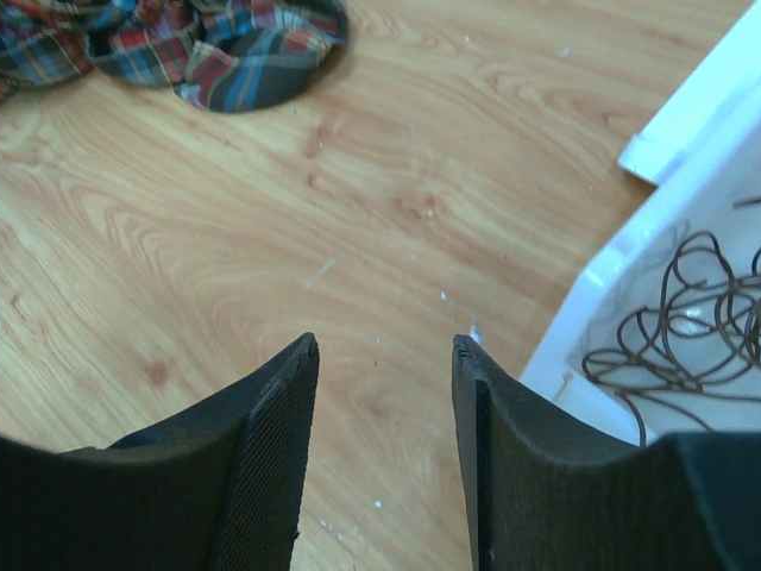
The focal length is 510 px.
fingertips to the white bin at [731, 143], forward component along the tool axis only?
Estimated 6.9 centimeters.
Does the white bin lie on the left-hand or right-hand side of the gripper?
Right.
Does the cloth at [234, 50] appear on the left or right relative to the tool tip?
Left, that's it.
